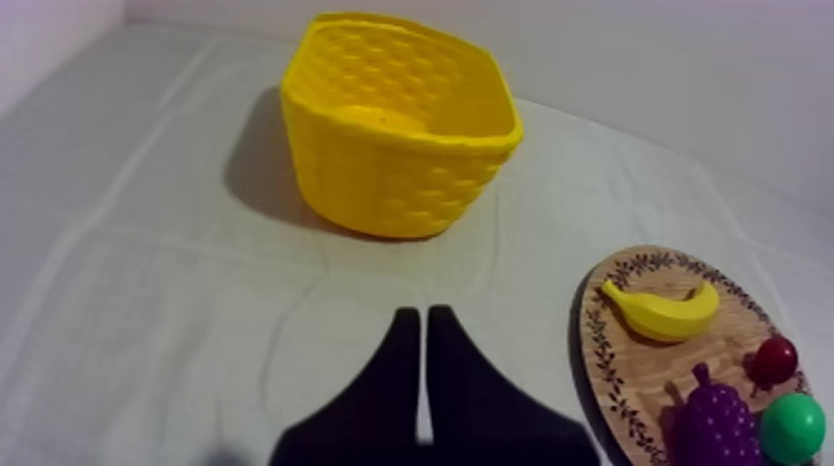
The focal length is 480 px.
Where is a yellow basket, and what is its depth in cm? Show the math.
Pixel: (385, 174)
Opposite edges: (280, 89), (499, 168)
Apparent span = sqrt((499 - 280)^2 + (168 - 89)^2) = 233 px
Real span: about 17.5 cm
Distance = focal length * real span / apparent span = 480 * 17.5 / 233 = 36.1 cm
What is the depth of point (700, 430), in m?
0.288
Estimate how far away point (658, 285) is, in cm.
45.0
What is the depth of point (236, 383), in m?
0.275
